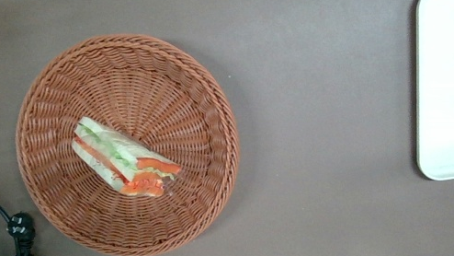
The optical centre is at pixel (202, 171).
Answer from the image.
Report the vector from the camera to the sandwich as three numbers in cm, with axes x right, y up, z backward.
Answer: (-8.5, 0.7, -40.2)
